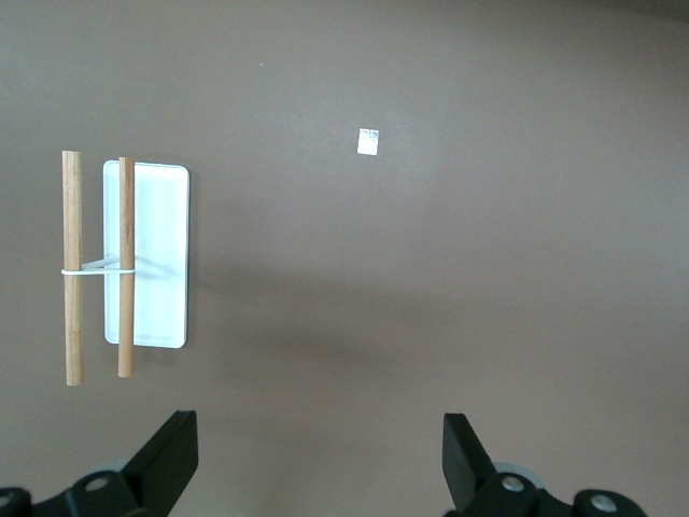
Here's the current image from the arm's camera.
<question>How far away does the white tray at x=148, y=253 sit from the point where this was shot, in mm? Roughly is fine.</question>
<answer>about 544 millimetres</answer>
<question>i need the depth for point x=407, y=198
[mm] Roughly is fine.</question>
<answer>about 542 millimetres</answer>
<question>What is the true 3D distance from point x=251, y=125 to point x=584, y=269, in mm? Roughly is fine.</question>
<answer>about 478 millimetres</answer>
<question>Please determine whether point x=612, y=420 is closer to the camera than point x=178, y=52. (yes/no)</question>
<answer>no</answer>
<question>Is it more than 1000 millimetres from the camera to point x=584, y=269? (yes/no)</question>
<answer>no</answer>
